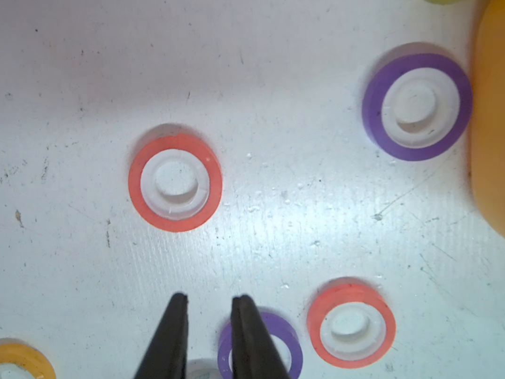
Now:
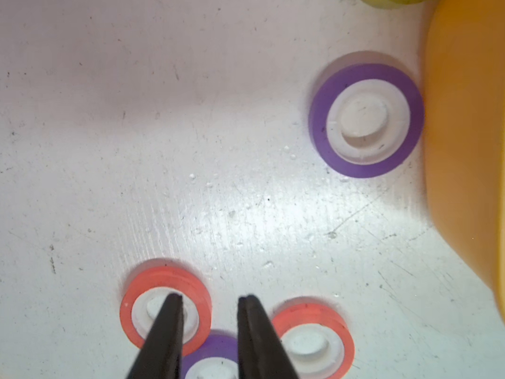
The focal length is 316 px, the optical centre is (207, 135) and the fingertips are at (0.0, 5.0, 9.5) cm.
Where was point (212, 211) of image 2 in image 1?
[265, 191]
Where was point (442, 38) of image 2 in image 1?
[495, 32]
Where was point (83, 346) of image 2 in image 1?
[130, 321]
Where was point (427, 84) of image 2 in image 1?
[476, 75]
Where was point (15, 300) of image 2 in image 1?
[67, 273]
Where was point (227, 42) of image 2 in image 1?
[291, 29]
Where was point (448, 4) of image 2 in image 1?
[501, 1]
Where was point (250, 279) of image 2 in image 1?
[297, 258]
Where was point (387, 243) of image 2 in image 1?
[430, 226]
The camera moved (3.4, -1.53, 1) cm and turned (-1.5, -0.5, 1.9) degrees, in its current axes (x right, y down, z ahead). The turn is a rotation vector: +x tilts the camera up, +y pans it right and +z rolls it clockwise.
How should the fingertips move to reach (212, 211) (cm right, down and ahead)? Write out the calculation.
Same point in image 1: (265, 191)
Lens distortion: small
With the camera's turn undone = (265, 191) rotated by (1.5, 0.5, -1.9) degrees = (269, 181)
Shift in x = 269 − 212 = 57 px
Pixels from centre = 269 − 207 = 62 px
Depth = (focal length × move right − pixels from centre × move ahead) ÷ shift = (316 × 3.4 − 62 × 1) ÷ 57 = (1074.4 − 62) ÷ 57 = 1012.4 ÷ 57 = 17.8 cm
Right of the camera ≈ 0.3 cm
Down from the camera ≈ 4.0 cm
From the fingertips = (right, down, depth) − fingertips = (0.3, 4.0, 17.8) − (0.0, 5.0, 9.5) = (0.3, -1.0, 8.3) cm
Between the fingers? no
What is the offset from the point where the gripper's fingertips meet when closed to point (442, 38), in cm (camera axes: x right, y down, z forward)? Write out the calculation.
Same point in image 1: (495, 32)
Lens distortion: small
With the camera's turn undone = (495, 32) rotated by (1.5, 0.5, -1.9) degrees = (499, 12)
Shift in x = 499 − 442 = 57 px
Pixels from centre = 499 − 207 = 292 px
Depth = (focal length × move right − pixels from centre × move ahead) ÷ shift = (316 × 3.4 − 292 × 1) ÷ 57 = (1074.4 − 292) ÷ 57 = 782.4 ÷ 57 = 13.7 cm
Right of the camera ≈ 10.3 cm
Down from the camera ≈ -3.9 cm
From the fingertips = (right, down, depth) − fingertips = (10.3, -3.9, 13.7) − (0.0, 5.0, 9.5) = (10.3, -8.9, 4.2) cm
Between the fingers? no
